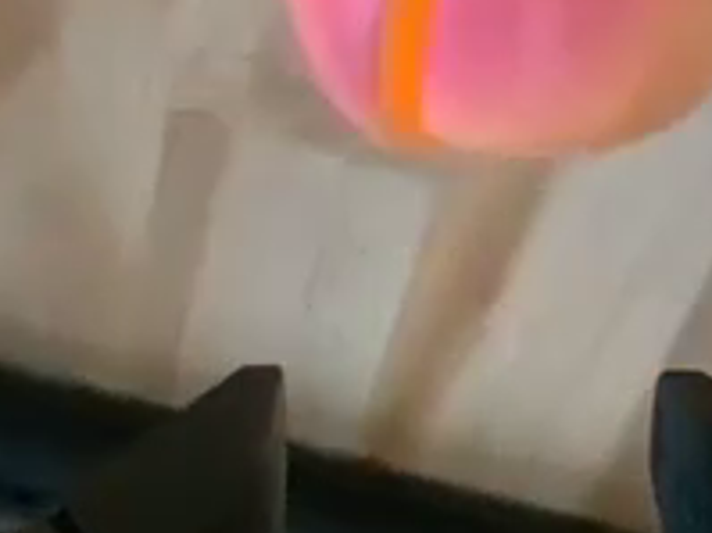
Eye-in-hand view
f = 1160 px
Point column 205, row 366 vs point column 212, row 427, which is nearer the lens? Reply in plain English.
Of point column 212, row 427 and point column 205, row 366, the one nearer the lens is point column 212, row 427.
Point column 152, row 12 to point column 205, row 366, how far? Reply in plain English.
The distance of point column 152, row 12 from point column 205, row 366 is about 7.4 cm.
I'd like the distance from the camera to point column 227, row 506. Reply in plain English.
Point column 227, row 506 is at a depth of 7.9 cm.
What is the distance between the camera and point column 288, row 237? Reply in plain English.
Seen from the camera, point column 288, row 237 lies at a depth of 19.4 cm.
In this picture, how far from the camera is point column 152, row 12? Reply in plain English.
Looking through the camera, point column 152, row 12 is about 16.9 cm away.
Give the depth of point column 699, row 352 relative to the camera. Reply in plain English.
The z-distance from the camera to point column 699, row 352 is 19.6 cm.
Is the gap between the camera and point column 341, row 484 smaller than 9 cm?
No
